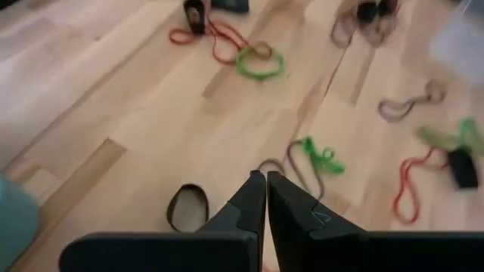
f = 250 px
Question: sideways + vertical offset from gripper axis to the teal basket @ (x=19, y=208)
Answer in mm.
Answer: Move the gripper 171 mm to the left and 51 mm down.

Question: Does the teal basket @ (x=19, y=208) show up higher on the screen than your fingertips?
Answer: No.

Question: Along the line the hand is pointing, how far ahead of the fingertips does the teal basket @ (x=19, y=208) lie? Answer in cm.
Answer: About 4.9 cm.

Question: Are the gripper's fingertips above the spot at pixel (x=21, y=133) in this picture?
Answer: No.

